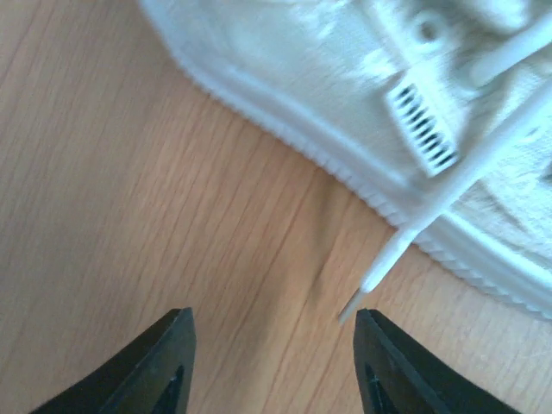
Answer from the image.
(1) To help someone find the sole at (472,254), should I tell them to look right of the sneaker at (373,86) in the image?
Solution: yes
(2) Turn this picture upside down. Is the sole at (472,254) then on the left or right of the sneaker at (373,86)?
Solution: left
